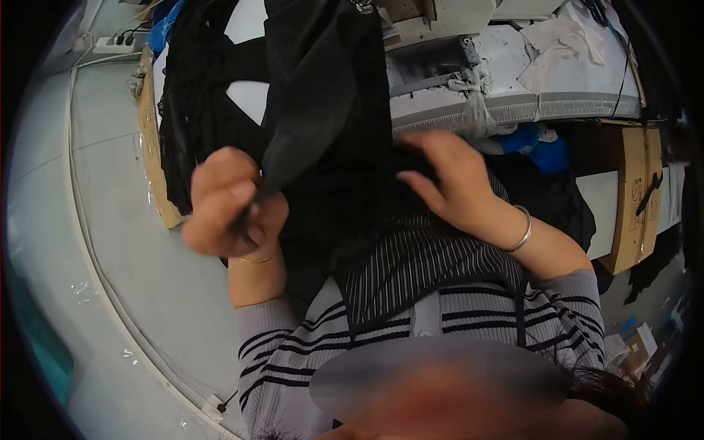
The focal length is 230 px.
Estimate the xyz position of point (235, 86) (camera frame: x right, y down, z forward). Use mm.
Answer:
(-212, -234, 311)

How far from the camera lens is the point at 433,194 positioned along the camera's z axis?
0.242 metres

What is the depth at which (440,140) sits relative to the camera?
215 millimetres

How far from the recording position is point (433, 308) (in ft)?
0.608

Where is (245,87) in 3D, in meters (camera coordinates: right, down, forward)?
(-0.187, -0.226, 0.308)

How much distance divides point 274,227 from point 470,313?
0.184 metres

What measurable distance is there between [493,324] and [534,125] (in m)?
0.904

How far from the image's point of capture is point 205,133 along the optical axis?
33.7 cm

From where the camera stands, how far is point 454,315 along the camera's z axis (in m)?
0.177

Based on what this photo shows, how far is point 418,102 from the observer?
245mm

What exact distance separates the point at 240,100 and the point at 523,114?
0.440 meters

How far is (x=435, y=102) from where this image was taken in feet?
0.783

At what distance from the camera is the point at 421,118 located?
255mm

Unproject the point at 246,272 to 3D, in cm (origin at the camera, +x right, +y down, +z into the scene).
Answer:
(-14.2, 7.1, 26.8)

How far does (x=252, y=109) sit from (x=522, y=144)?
917 mm

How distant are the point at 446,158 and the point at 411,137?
0.047 metres

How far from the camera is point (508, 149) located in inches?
27.83
